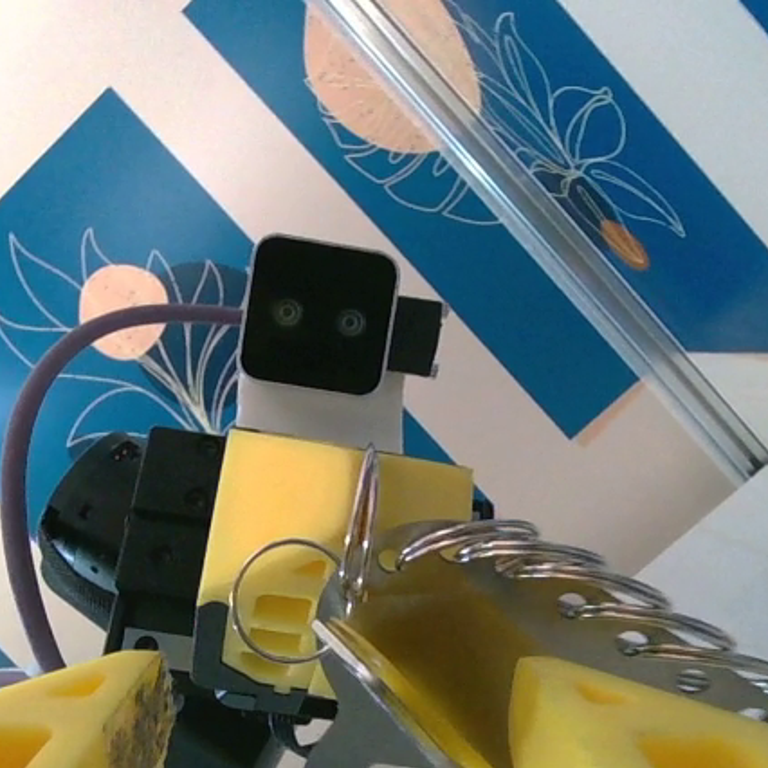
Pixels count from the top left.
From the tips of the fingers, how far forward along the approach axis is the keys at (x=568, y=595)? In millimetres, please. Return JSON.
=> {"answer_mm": 10}
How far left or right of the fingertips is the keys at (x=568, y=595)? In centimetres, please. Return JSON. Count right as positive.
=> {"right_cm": 3}
